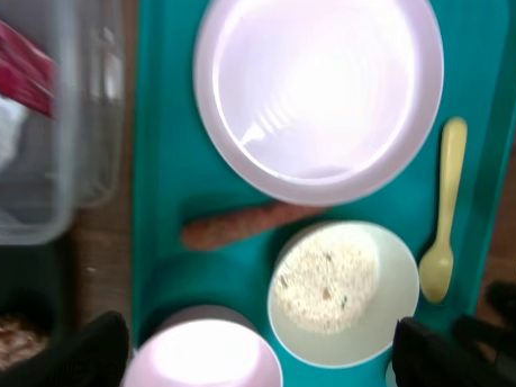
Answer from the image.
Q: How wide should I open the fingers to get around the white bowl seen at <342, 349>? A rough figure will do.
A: 5 in
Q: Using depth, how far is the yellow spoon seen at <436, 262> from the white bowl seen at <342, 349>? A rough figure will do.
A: 4 in
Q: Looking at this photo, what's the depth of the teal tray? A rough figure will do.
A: 11 in
